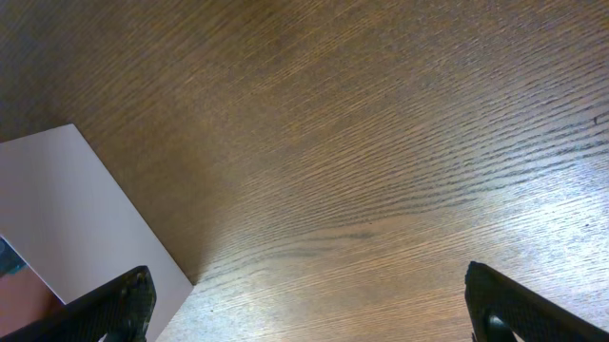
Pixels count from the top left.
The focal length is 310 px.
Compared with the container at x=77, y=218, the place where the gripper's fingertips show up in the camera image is lower.
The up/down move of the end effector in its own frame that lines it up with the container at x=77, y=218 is 6.3 cm down.
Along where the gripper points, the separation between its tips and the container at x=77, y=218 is 12.8 cm.
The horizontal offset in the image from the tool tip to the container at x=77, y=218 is 17.6 cm left.
